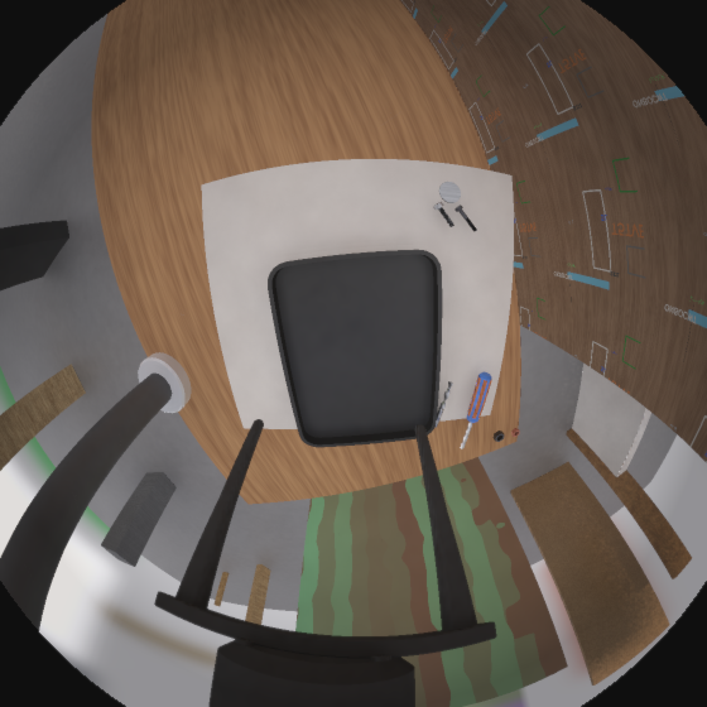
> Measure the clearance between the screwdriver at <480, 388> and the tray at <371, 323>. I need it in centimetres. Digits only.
4.8
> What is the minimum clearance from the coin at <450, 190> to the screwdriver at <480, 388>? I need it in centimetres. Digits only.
20.8
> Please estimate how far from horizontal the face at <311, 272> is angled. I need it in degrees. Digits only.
0
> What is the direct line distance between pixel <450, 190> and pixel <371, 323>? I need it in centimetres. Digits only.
17.4
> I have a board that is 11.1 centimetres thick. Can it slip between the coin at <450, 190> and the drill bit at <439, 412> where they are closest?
Yes
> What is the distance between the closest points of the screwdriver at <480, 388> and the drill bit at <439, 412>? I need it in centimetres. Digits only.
3.2
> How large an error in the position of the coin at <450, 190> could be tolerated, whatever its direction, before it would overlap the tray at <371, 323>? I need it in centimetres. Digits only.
6.3
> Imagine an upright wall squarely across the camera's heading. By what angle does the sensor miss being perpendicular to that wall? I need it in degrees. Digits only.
22
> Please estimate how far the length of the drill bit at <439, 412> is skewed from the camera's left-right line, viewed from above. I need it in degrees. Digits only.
81
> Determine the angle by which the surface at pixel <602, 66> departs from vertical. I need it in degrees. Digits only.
0
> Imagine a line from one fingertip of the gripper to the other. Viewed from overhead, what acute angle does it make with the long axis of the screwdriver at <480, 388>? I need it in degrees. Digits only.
87
